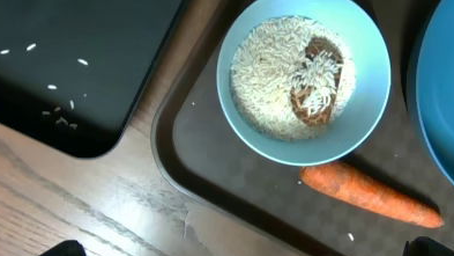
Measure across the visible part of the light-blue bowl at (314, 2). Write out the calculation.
Real size ≈ 12.0 cm
Edge pixels: (217, 75), (389, 75)
Size in pixels = 389 − 217 = 172 px
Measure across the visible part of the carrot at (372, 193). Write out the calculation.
Real size ≈ 2.3 cm
Edge pixels: (367, 209), (377, 182)
Size in pixels = √((377 − 367)² + (209 − 182)²) = 29 px
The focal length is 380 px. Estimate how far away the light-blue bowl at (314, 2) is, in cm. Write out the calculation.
Distance = focal length × real size / size in pixels = 380 × 12.0 / 172 = 26.5 cm
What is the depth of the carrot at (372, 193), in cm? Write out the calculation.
Distance = focal length × real size / size in pixels = 380 × 2.3 / 29 = 30.1 cm
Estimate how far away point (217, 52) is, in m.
0.290
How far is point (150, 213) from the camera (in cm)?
30.1
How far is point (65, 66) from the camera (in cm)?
28.1
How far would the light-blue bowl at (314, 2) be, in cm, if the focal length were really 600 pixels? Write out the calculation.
Distance = focal length × real size / size in pixels = 600 × 12.0 / 172 = 41.9 cm
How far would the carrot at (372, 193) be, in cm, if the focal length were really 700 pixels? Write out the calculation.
Distance = focal length × real size / size in pixels = 700 × 2.3 / 29 = 55.5 cm
